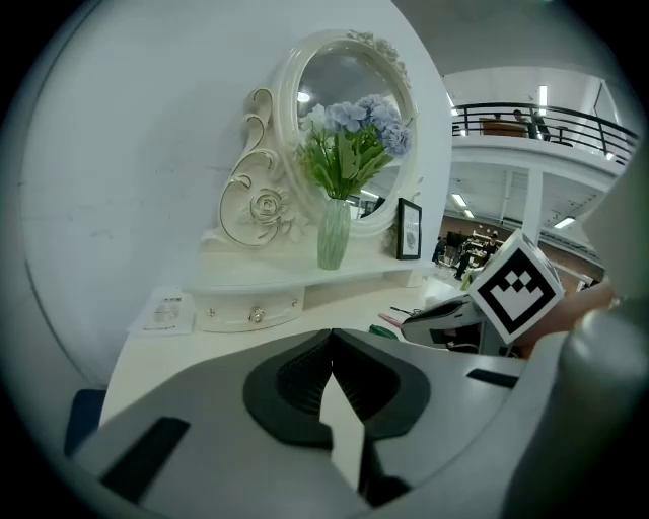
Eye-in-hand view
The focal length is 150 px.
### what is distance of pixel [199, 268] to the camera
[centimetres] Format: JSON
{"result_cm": 20.2}

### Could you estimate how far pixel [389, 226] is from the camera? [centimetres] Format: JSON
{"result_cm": 48.7}

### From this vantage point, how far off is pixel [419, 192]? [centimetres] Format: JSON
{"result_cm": 53.0}

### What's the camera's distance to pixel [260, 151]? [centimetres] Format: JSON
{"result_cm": 23.4}

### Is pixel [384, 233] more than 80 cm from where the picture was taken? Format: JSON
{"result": false}

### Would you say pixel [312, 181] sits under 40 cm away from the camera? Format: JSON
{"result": true}

